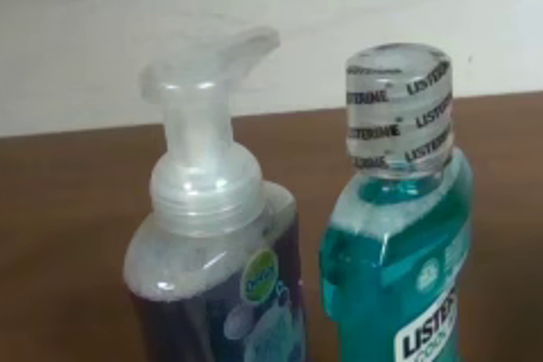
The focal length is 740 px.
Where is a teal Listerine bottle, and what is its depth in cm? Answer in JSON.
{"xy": [397, 238], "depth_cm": 21.1}
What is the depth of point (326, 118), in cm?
60.8
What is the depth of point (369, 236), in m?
0.21
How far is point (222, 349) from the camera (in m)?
0.28
